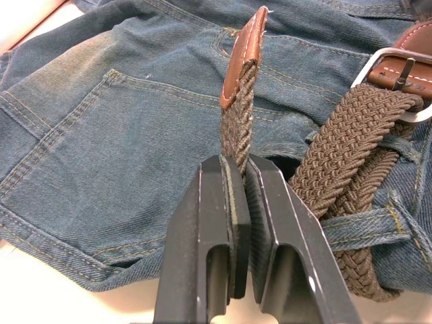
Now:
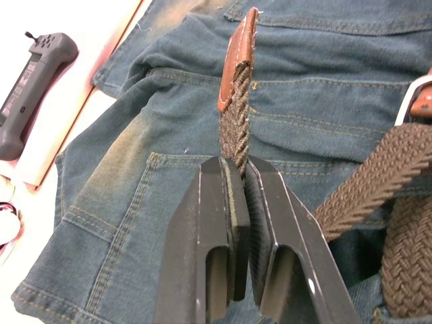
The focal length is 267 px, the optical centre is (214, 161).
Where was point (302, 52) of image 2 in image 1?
[286, 13]
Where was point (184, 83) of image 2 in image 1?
[166, 15]
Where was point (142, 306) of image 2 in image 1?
[56, 205]
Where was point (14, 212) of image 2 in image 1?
out of view
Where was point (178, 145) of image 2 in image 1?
[141, 70]
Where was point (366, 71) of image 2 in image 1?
[335, 40]
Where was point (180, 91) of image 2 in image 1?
[159, 22]
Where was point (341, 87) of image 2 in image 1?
[311, 49]
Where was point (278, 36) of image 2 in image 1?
out of view
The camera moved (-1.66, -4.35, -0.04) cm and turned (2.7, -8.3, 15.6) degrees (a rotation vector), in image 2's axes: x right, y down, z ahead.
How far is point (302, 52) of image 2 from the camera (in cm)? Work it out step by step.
Same point in image 1: (286, 13)
Lens distortion: small
With the camera's turn undone = (286, 13) rotated by (-2.7, 8.3, -15.6) degrees = (284, 4)
Disparity in y = 4 − 52 = -48 px
Pixels from centre = 4 − 161 = -157 px
Depth = (focal length × move down − pixels from centre × move ahead) ÷ disparity = (267 × (-4.35) − (-157) × (-0.04)) ÷ (-48) = (-1161.45 − 6.28) ÷ (-48) = -1167.73 ÷ (-48) = 24.3 cm
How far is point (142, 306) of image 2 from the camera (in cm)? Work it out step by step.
Same point in image 1: (56, 205)
Lens distortion: small
With the camera's turn undone = (56, 205) rotated by (-2.7, 8.3, -15.6) degrees = (120, 248)
Disparity in y = 248 − 306 = -58 px
Pixels from centre = 248 − 161 = 87 px
Depth = (focal length × move down − pixels from centre × move ahead) ÷ disparity = (267 × (-4.35) − 87 × (-0.04)) ÷ (-58) = (-1161.45 − (-3.48)) ÷ (-58) = -1157.97 ÷ (-58) = 20.0 cm
